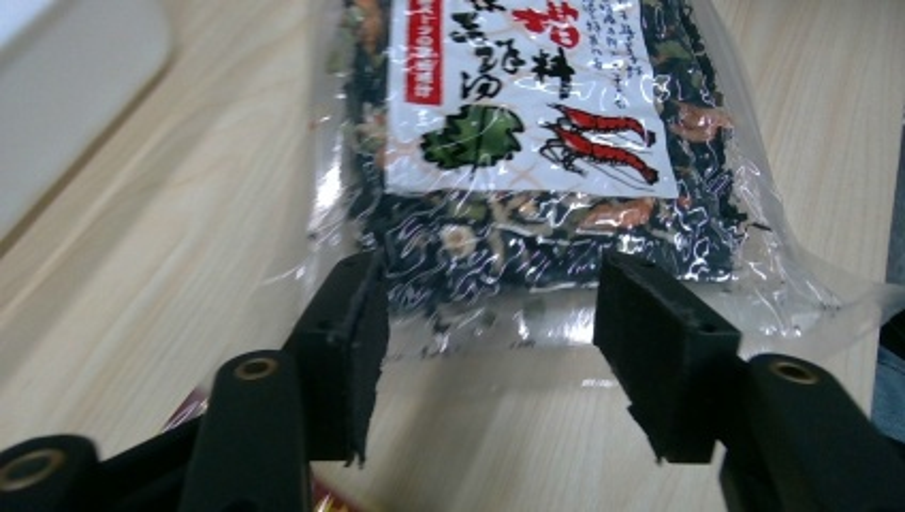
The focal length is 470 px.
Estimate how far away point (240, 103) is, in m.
0.176
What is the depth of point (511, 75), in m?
0.167
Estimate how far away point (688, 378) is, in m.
0.071
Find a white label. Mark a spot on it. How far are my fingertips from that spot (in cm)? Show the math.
Where the fingertips would meet: pixel (492, 286), depth ≈ 11.4 cm
White label: pixel (524, 112), depth ≈ 16.2 cm
Ahead = object depth - fingertip depth = 16.2 - 11.4 = 4.8 cm
Right of the fingertips ≈ 1.5 cm
Down from the fingertips ≈ -5.8 cm
Distance = sqrt(ahead^2 + right^2 + down^2) = sqrt(4.8^2 + 1.5^2 + (-5.8)^2) = 7.7 cm
